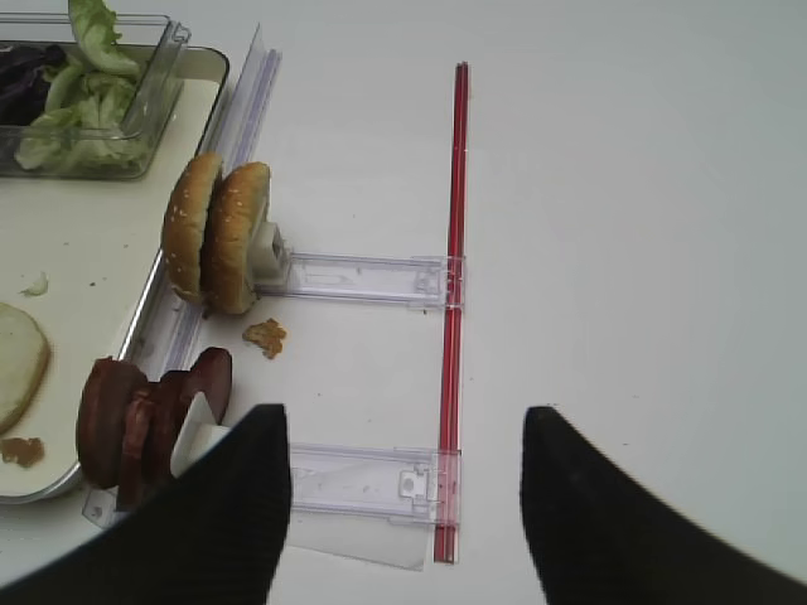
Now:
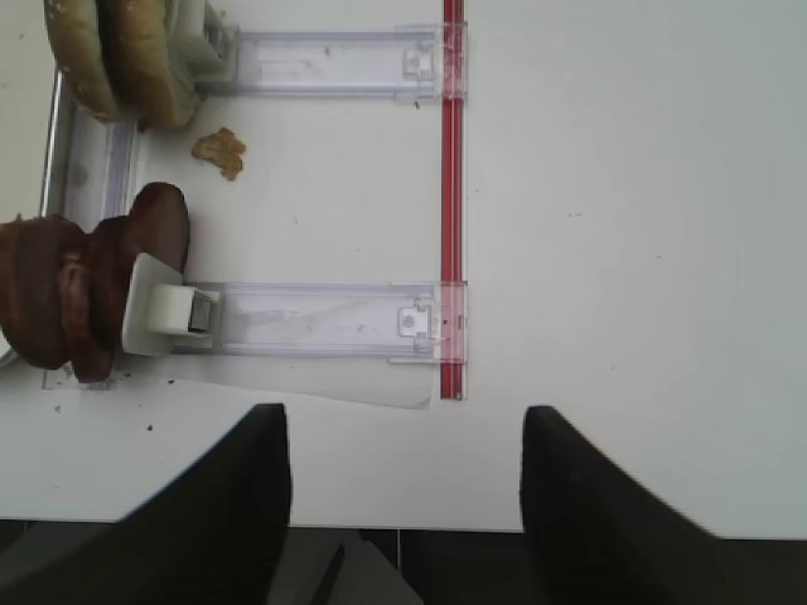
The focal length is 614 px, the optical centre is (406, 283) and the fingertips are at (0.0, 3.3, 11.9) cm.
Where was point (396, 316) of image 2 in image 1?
[398, 479]
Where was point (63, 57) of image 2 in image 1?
[172, 247]
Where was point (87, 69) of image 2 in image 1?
[189, 256]
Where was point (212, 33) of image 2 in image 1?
[276, 250]
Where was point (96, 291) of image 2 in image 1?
[155, 422]
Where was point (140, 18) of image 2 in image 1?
[233, 227]
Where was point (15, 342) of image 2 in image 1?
[83, 453]
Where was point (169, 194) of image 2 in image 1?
[225, 356]
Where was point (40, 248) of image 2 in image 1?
[119, 383]
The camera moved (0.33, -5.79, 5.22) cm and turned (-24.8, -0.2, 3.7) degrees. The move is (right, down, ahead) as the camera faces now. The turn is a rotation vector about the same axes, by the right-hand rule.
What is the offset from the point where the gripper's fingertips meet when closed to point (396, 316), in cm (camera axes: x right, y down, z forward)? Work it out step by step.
Same point in image 1: (398, 479)
Lens distortion: small
Corrected for the turn = (398, 479) rotated by (24.8, 0.2, -3.7) degrees = (404, 207)
Disparity in y = 207 − 316 = -109 px
Pixels from centre = 207 − 283 = -76 px
Depth = (focal length × move down − pixels from centre × move ahead) ÷ disparity = (614 × (-5.79) − (-76) × 5.22) ÷ (-109) = (-3555.06 − (-396.72)) ÷ (-109) = -3158.34 ÷ (-109) = 29.0 cm
Right of the camera = (x − centre x) × depth ÷ focal length = (396 − 406) × 29.0 ÷ 614 = -0.5 cm
Down from the camera = (y − centre y) × depth ÷ focal length = (316 − 283) × 29.0 ÷ 614 = 1.6 cm
Offset = (right, down, depth) − fingertips = (-0.5, 1.6, 29.0) − (0.0, 3.3, 11.9) = (-0.5, -1.7, 17.1) cm
Between the fingers? no
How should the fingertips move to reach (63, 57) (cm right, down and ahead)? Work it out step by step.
Same point in image 1: (172, 247)
Lens distortion: small
Corrected for the turn = (172, 247) rotated by (24.8, 0.2, -3.7) degrees = (134, -27)
Disparity in y = -27 − 57 = -84 px
Pixels from centre = -27 − 283 = -310 px
Depth = (focal length × move down − pixels from centre × move ahead) ÷ disparity = (614 × (-5.79) − (-310) × 5.22) ÷ (-84) = (-3555.06 − (-1618.2)) ÷ (-84) = -1936.86 ÷ (-84) = 23.1 cm
Right of the camera = (x − centre x) × depth ÷ focal length = (63 − 406) × 23.1 ÷ 614 = -12.9 cm
Down from the camera = (y − centre y) × depth ÷ focal length = (57 − 283) × 23.1 ÷ 614 = -8.5 cm
Offset = (right, down, depth) − fingertips = (-12.9, -8.5, 23.1) − (0.0, 3.3, 11.9) = (-12.9, -11.8, 11.2) cm
Between the fingers? no
